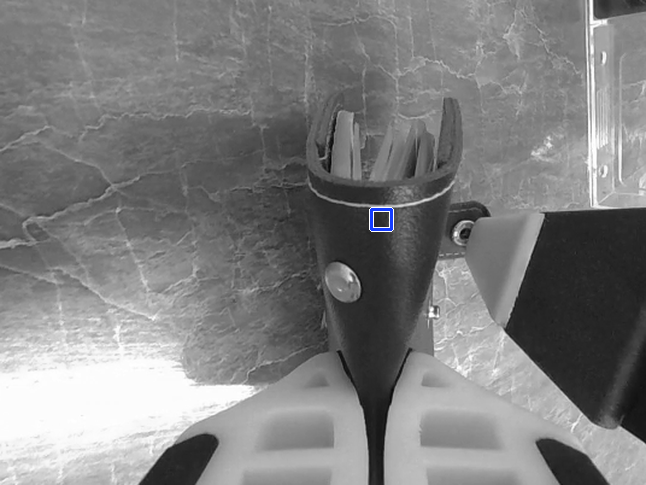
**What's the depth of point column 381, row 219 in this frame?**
0.064 meters

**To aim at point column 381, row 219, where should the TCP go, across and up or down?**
right 0.001 meters, up 0.043 meters

